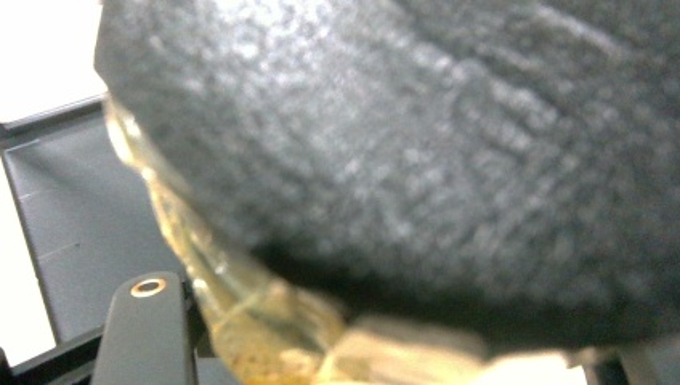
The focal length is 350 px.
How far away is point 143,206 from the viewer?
177mm

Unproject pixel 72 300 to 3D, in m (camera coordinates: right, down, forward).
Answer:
(-0.115, 0.046, 0.149)

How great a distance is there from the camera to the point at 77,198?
6.96 inches

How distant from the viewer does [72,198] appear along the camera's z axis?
0.580 ft

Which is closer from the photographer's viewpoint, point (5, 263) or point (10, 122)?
point (5, 263)

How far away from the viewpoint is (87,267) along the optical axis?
15.7 cm

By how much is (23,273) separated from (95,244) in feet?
0.10

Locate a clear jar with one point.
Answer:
(242,321)

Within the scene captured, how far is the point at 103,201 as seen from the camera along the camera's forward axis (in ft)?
0.58

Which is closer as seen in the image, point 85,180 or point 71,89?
point 85,180

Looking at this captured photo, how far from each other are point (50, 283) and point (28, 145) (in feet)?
0.30

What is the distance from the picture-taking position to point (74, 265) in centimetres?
15.7

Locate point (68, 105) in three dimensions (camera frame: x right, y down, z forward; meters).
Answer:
(-0.163, -0.053, 0.207)

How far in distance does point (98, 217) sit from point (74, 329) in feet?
0.18

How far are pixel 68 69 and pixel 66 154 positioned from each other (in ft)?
0.27

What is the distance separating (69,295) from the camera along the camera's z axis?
150mm

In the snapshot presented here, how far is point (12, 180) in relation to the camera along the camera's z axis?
0.18 m
